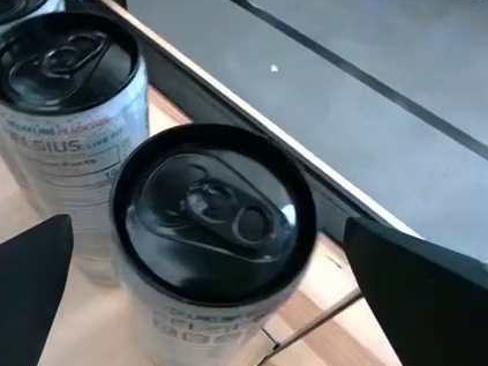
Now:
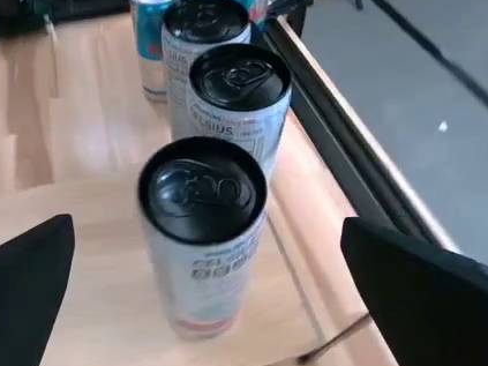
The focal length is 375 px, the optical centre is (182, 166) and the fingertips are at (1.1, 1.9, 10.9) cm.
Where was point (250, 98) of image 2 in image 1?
[90, 88]
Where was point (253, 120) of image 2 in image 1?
[105, 119]
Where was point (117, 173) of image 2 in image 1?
out of view
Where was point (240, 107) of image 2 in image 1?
[79, 106]
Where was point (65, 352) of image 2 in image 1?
out of view
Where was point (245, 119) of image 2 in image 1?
[92, 121]
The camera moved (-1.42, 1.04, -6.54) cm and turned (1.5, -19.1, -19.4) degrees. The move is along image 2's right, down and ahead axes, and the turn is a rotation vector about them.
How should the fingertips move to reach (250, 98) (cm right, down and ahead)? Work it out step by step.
In image 1: (90, 88)
Lens distortion: small
With the camera's turn undone = (90, 88) rotated by (-1.5, 19.1, 19.4) degrees = (244, 94)
Parallax in x = 244 - 250 = -6 px, too small to triangulate
Depth: about 19.5 cm
Right of the camera = (x - centre x) * depth / focal length = (250 - 182) * 19.5 / 375 = 3.5 cm
Down from the camera = (y - centre y) * depth / focal length = (98 - 166) * 19.5 / 375 = -3.5 cm
From the fingertips = (right, down, depth) - fingertips = (3.5, -3.5, 19.5) - (1.1, 1.9, 10.9) = (2.4, -5.4, 8.6) cm
Is that point where the fingertips would close? no
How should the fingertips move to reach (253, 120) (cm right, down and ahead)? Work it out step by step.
In image 1: (105, 119)
Lens distortion: small
With the camera's turn undone = (105, 119) rotated by (-1.5, 19.1, 19.4) degrees = (247, 127)
Parallax in y = 127 - 120 = 7 px, too small to triangulate
Depth: about 19.2 cm
Right of the camera = (x - centre x) * depth / focal length = (253 - 182) * 19.2 / 375 = 3.6 cm
Down from the camera = (y - centre y) * depth / focal length = (120 - 166) * 19.2 / 375 = -2.4 cm
From the fingertips = (right, down, depth) - fingertips = (3.6, -2.4, 19.2) - (1.1, 1.9, 10.9) = (2.5, -4.3, 8.3) cm
Is that point where the fingertips would close? no
